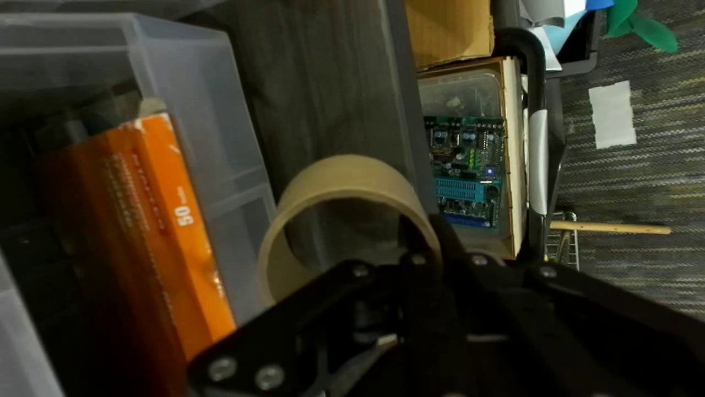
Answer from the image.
Q1. Give me the depth of the beige tape roll at <347, 174>. Answer in m. Digits only.
A1. 0.156

Q2. Which of these is closer to the viewer: point <55, 98> or point <621, 85>?
A2. point <55, 98>

Q3. Pick the farther one: the orange box at <184, 220> or point <247, 117>.
A3. point <247, 117>

Q4. checking depth order, point <322, 188> or point <619, 160> nearer the camera?
A4. point <322, 188>

Q5. Is point <679, 138> farther from the camera than point <466, 232>? Return a boolean.
A5. True

Q6. Distance, the beige tape roll at <347, 174> to point <619, 160> (m)? Digits only.
A6. 1.248

